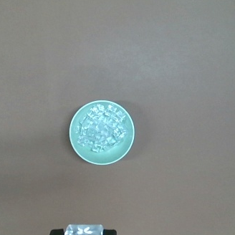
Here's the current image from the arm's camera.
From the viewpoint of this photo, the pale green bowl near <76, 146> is 59 cm away.
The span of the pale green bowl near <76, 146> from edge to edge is 14 cm.
